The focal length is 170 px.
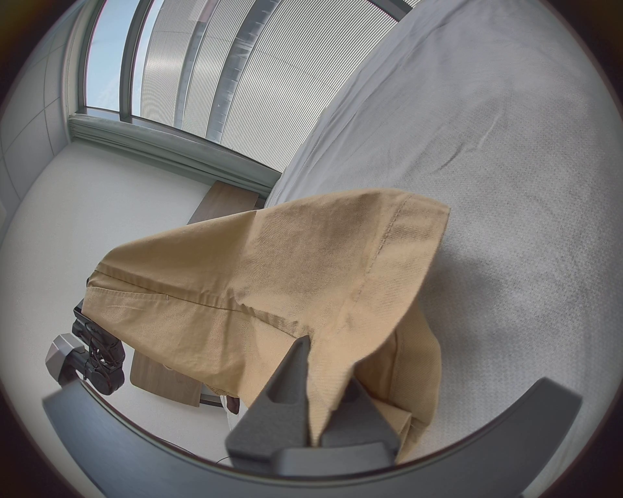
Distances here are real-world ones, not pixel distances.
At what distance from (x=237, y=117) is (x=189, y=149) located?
1.383ft

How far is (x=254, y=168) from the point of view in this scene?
1.16 m

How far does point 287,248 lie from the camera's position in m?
0.12

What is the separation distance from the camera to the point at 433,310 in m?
0.09

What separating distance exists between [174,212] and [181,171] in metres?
0.42

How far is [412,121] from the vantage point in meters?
0.14

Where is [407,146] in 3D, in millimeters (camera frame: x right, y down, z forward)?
(101, -108, 144)

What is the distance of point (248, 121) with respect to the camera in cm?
96.9

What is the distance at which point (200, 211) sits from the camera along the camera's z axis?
105.5 cm

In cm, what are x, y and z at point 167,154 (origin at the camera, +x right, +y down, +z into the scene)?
(-112.6, -74.6, 94.9)

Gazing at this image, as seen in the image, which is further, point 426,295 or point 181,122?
point 181,122

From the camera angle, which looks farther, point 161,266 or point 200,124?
point 200,124

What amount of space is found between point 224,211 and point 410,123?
1.27 m

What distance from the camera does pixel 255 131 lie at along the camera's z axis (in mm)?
1030

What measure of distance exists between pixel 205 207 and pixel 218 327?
1.23 meters

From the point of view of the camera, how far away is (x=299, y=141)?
42.41 inches

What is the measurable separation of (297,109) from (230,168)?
637 mm

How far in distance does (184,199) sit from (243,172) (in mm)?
521

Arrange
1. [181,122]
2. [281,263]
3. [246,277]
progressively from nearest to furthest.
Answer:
[281,263], [246,277], [181,122]

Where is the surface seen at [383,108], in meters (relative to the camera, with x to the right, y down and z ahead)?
(0.118, -0.231, 0.211)

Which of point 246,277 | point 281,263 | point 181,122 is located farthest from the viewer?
point 181,122

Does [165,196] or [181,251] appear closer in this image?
[181,251]

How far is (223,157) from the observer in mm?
1059
